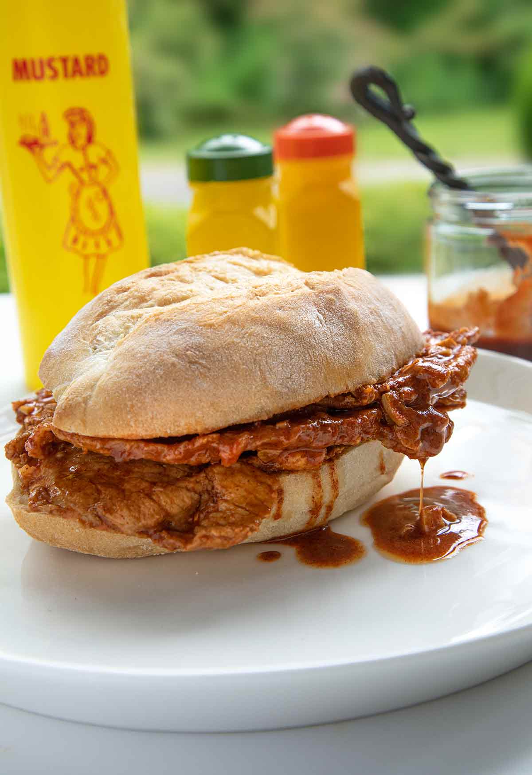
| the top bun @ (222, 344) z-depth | 0.41 m |
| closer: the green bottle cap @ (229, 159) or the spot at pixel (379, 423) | The spot at pixel (379, 423) |
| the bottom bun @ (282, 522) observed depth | 0.42 m |
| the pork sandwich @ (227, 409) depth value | 0.40 m |
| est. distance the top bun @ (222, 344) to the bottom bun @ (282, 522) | 0.06 m |
